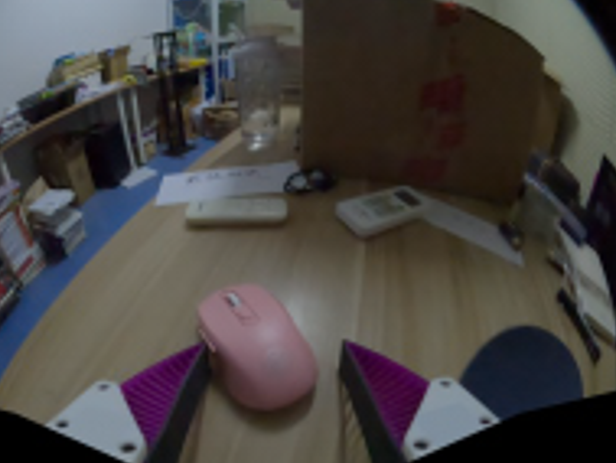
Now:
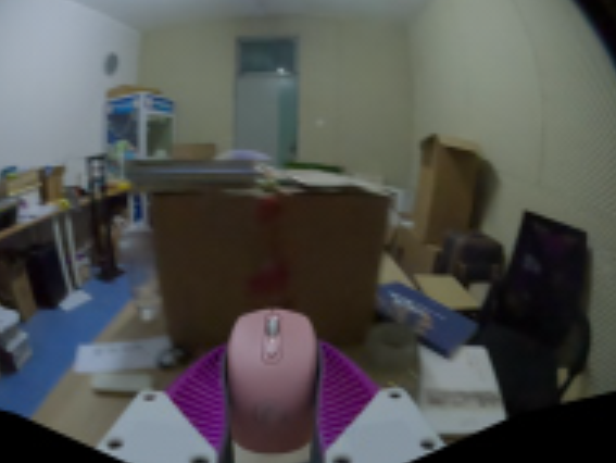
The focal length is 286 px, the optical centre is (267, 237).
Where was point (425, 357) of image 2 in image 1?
[563, 236]
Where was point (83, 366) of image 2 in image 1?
[169, 198]
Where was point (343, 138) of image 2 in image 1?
hidden
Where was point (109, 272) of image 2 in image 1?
[177, 148]
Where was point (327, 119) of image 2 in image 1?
hidden
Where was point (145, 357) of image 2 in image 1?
[263, 182]
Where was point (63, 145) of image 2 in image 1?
[126, 30]
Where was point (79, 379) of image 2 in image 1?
[162, 213]
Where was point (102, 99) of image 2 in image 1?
out of view
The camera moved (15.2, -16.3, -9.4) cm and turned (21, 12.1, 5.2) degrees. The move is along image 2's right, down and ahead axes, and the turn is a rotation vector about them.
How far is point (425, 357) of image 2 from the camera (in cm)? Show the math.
Match in image 1: (563, 236)
Lens distortion: too large to triangulate
Estimated depth ≈ 46.7 cm
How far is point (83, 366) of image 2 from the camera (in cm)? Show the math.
Match in image 1: (169, 198)
Lens distortion: too large to triangulate
Estimated depth ≈ 43.6 cm
